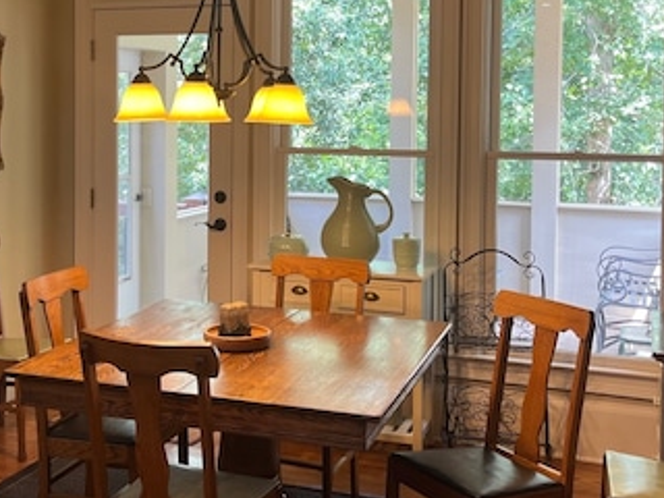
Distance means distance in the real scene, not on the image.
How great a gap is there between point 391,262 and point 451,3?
118cm

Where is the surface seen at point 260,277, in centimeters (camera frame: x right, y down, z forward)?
(-33, 13, 453)

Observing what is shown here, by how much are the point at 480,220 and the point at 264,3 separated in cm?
142

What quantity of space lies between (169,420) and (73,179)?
8.65ft

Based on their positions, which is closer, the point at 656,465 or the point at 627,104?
the point at 656,465

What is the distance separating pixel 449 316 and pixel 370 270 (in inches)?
21.8

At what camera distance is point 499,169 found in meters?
4.46

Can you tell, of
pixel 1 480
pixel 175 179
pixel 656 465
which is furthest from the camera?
pixel 175 179

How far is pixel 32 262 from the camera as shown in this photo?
494 cm

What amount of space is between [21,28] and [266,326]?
2.23m

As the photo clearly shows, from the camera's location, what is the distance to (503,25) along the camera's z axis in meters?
4.39

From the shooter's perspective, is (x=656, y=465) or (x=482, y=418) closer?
(x=656, y=465)

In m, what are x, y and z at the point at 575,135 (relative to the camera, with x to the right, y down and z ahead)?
(1.04, -0.49, 4.36)

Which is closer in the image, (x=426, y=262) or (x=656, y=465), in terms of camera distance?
(x=656, y=465)

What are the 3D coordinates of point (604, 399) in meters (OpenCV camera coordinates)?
(1.14, 0.62, 4.41)

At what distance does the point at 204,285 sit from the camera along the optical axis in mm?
4922

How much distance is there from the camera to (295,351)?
3131 mm

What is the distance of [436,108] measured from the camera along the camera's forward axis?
445 cm

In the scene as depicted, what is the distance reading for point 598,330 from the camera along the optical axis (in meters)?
4.47

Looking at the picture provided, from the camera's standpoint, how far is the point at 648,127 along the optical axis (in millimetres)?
4279

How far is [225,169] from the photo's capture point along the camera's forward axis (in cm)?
476

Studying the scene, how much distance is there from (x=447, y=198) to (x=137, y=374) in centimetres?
230

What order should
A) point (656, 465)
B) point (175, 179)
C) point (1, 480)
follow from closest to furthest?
point (656, 465)
point (1, 480)
point (175, 179)
